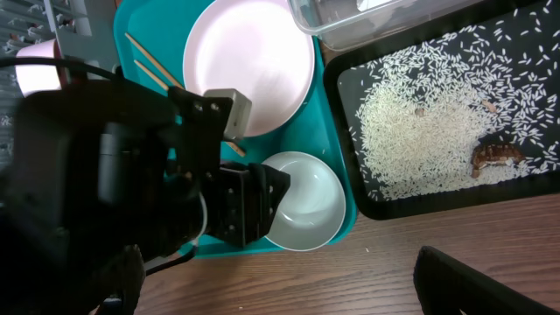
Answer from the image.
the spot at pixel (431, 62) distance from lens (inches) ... 12.0
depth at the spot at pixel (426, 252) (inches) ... 3.5
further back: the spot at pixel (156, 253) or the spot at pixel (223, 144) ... spot at pixel (223, 144)
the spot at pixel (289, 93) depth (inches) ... 14.3
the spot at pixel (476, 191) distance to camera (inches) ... 11.9
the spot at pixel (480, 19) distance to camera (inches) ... 11.2
